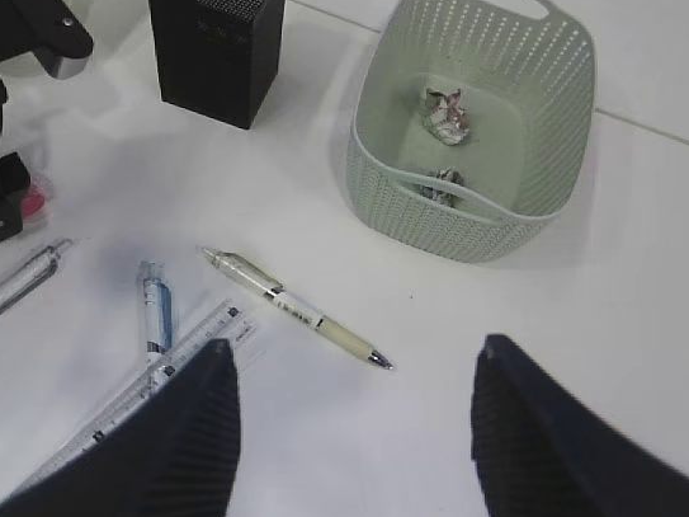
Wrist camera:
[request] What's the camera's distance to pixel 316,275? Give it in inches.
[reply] 17.0
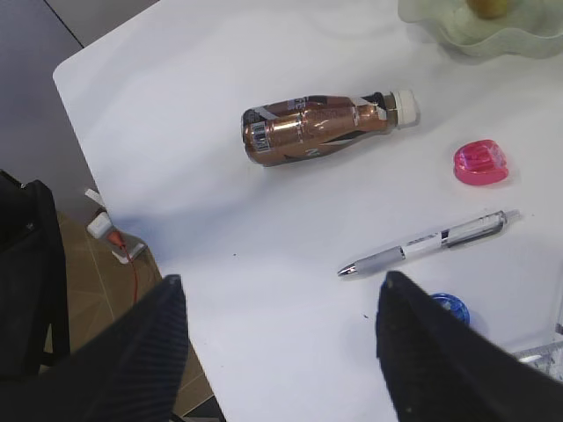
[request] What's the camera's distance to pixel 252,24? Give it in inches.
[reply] 24.6
